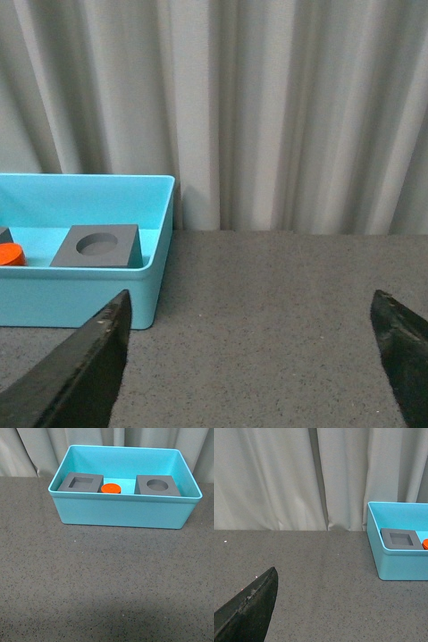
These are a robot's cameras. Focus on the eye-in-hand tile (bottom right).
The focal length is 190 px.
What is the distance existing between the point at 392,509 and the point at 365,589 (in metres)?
0.285

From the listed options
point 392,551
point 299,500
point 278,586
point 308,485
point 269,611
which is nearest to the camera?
point 269,611

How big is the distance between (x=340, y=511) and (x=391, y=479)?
0.173 meters

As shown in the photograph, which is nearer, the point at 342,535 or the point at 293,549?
the point at 293,549

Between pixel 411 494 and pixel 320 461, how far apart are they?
0.292 meters

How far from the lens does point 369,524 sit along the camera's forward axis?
55.2 centimetres

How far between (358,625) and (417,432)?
1.599ft

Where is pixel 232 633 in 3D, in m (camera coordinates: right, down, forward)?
(-0.030, 0.033, 0.064)

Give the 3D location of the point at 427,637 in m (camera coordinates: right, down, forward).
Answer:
(0.194, 0.186, 0.318)

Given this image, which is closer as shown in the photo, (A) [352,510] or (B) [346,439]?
(B) [346,439]

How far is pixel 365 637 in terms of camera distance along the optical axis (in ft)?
1.066

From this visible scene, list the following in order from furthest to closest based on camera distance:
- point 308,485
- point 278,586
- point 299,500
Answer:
point 299,500
point 308,485
point 278,586

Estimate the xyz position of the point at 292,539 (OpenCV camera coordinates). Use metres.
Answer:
(-0.090, 0.014, 0.591)

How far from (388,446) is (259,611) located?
504mm

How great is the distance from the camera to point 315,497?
1.826ft

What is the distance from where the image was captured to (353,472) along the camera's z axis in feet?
1.738

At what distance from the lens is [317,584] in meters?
0.433

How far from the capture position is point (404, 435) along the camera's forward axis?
466 mm

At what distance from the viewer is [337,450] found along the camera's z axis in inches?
18.67

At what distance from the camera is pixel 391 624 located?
34.1 centimetres

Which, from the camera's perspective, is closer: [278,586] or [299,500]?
[278,586]

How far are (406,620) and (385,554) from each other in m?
0.135

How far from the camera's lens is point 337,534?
23.98 inches
